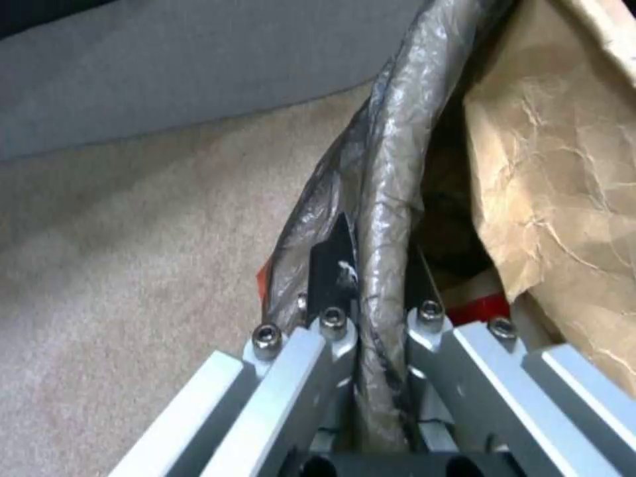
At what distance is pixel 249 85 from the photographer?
42.2 centimetres

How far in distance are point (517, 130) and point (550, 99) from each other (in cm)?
1.5

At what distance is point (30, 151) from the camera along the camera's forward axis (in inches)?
17.46

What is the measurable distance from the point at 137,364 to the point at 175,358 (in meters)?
0.05

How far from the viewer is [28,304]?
1.361 feet

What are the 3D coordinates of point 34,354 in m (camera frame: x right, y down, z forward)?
(-0.352, 0.106, 0.399)

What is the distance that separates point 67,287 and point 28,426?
126 mm

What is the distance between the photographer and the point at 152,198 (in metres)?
0.45

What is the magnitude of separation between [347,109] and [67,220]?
16.36 inches

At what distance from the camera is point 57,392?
0.39 meters

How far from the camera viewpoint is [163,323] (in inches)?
16.15

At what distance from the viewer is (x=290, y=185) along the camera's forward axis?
0.46 metres

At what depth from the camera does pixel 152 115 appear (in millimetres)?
438

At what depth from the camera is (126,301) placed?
16.35 inches

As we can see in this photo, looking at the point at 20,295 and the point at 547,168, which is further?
the point at 20,295

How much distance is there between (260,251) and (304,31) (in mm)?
211

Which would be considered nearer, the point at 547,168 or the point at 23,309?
the point at 547,168

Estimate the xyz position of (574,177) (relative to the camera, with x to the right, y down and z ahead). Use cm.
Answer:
(10.9, -2.0, 13.4)

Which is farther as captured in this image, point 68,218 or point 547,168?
point 68,218

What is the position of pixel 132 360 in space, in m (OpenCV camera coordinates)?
(-0.228, 0.111, 0.397)

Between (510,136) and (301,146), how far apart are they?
35.0 cm
